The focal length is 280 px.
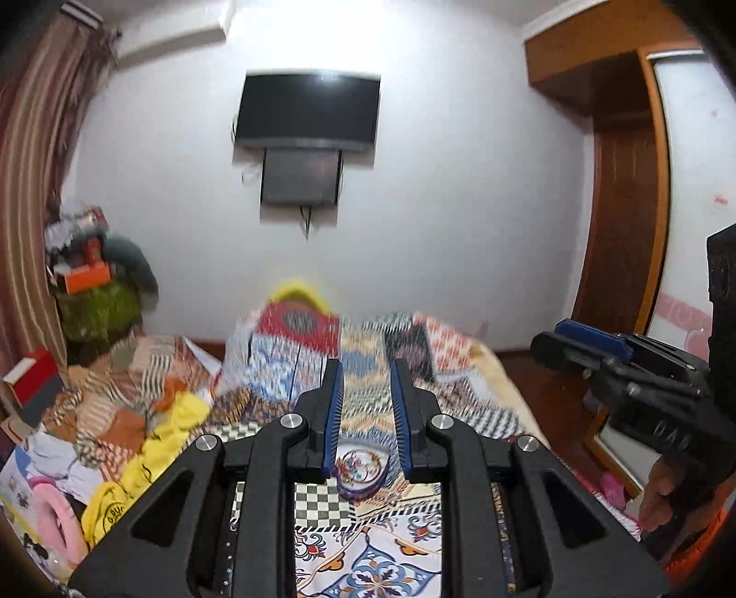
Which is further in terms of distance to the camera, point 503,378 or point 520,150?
point 520,150

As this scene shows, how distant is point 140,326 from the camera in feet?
4.489

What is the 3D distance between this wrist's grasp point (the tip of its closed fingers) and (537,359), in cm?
9.3

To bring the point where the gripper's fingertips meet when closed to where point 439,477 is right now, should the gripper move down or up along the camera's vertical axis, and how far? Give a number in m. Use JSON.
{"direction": "down", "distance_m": 0.018}

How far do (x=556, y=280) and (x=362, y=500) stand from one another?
214.6cm

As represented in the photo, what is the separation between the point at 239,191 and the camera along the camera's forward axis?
4.331 ft

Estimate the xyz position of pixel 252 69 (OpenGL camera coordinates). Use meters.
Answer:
(-0.652, 1.269, -1.098)

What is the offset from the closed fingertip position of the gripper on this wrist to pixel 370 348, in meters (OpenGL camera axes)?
(0.004, -0.124, -0.724)

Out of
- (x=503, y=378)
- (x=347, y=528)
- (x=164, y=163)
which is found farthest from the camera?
(x=164, y=163)

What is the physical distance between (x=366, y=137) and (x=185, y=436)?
1.431 meters

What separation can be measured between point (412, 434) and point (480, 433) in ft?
1.576

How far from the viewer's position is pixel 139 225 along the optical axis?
4.049 ft

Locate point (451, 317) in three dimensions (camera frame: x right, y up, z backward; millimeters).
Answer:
(538, -137, -1778)

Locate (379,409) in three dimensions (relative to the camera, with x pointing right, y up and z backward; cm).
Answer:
(2.0, -22.2, -52.7)

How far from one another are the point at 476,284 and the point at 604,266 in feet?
3.409

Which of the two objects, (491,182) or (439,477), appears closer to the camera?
(439,477)

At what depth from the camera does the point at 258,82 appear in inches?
42.58

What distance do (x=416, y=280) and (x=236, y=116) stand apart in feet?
4.623

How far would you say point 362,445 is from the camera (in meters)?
0.398

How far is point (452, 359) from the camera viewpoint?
32.01 inches

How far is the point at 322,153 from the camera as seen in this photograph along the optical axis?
4.173 feet

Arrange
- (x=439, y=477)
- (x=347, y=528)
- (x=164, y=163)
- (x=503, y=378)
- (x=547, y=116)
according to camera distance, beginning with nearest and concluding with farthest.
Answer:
(x=439, y=477)
(x=347, y=528)
(x=503, y=378)
(x=164, y=163)
(x=547, y=116)

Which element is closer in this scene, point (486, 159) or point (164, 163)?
point (164, 163)

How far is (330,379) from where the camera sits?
10.6 cm

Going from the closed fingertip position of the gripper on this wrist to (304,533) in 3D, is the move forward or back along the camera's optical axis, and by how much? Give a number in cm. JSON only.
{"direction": "forward", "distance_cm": 12.8}

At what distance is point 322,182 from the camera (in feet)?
4.327

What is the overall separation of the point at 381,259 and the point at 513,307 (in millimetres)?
1037
